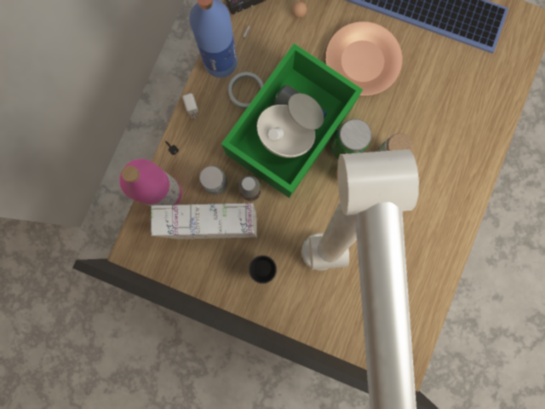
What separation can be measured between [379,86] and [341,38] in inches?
6.39

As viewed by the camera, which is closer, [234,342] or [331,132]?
[331,132]

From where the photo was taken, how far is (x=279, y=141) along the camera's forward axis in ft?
3.782

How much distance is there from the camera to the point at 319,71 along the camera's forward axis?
3.748ft

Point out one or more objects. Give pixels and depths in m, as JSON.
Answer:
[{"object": "bottle", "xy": [249, 188], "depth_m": 1.066}, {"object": "plug", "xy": [190, 105], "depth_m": 1.189}, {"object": "jar", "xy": [213, 180], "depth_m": 1.111}, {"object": "ball", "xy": [299, 9], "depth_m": 1.218}]

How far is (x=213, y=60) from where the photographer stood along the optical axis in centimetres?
112.8

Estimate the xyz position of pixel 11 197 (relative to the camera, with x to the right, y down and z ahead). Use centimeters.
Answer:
(-72.8, -2.0, 131.0)

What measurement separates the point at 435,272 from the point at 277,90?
0.619 meters

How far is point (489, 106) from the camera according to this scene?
4.052 feet

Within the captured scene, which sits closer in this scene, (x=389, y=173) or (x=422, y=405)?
(x=389, y=173)

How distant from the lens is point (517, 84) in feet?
4.075

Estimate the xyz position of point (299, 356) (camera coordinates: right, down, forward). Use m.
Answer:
(0.057, 0.325, 1.004)

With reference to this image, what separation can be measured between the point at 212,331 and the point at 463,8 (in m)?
1.377

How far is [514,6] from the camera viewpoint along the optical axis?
126.4cm

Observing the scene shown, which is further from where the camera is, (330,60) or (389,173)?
(330,60)

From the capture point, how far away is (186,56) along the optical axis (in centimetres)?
192.3

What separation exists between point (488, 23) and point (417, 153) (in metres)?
0.397

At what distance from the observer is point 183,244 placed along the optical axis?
1192mm
